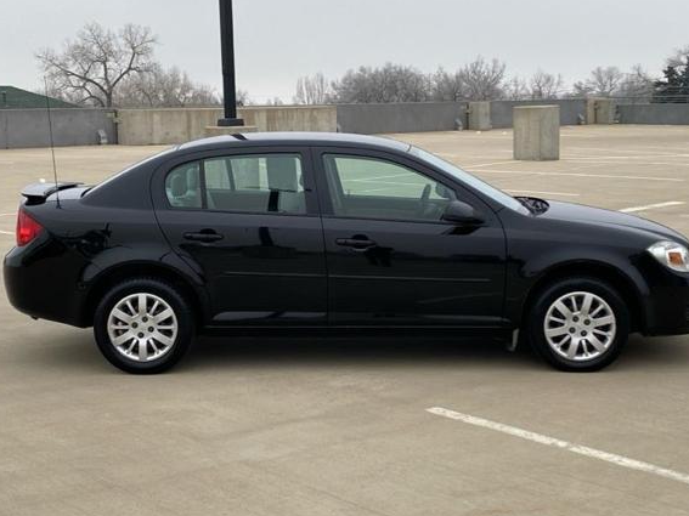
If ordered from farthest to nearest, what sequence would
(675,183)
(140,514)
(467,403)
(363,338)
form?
(675,183) > (363,338) > (467,403) > (140,514)

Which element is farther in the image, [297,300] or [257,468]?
[297,300]

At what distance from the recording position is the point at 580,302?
6722 millimetres

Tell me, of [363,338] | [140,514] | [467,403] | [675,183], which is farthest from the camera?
[675,183]

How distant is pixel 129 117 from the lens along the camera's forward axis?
3528cm

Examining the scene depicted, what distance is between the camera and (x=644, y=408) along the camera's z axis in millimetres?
5980

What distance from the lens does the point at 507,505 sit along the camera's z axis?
454 cm

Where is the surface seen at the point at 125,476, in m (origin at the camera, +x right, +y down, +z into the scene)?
(-1.01, 1.01, 4.93)

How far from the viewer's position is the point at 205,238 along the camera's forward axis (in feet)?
22.1

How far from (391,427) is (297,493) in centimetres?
106

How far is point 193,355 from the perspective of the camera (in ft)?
24.1

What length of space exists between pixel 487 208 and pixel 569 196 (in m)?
11.1

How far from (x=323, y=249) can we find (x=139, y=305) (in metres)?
1.22

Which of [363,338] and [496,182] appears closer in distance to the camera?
[363,338]

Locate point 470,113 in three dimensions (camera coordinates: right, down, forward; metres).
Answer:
(5.47, -6.25, 45.78)

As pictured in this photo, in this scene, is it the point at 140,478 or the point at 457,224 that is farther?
the point at 457,224

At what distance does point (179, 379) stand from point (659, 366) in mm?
3122

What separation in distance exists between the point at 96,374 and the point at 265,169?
172cm

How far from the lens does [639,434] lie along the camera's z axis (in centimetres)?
552

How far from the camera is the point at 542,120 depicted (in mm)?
25976

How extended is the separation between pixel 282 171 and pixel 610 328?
2.33 m

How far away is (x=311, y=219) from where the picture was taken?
6.78m

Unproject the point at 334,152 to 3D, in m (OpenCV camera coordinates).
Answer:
(-0.06, -0.69, 6.92)
